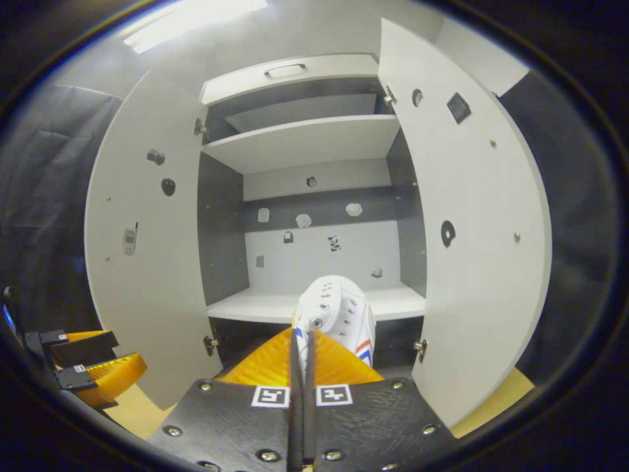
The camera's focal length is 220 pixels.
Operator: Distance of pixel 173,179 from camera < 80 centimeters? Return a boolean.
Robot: true
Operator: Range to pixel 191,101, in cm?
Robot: 35.1 centimeters
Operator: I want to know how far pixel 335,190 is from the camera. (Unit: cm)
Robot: 66.5 centimeters
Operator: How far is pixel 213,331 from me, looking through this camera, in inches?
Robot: 16.2 inches
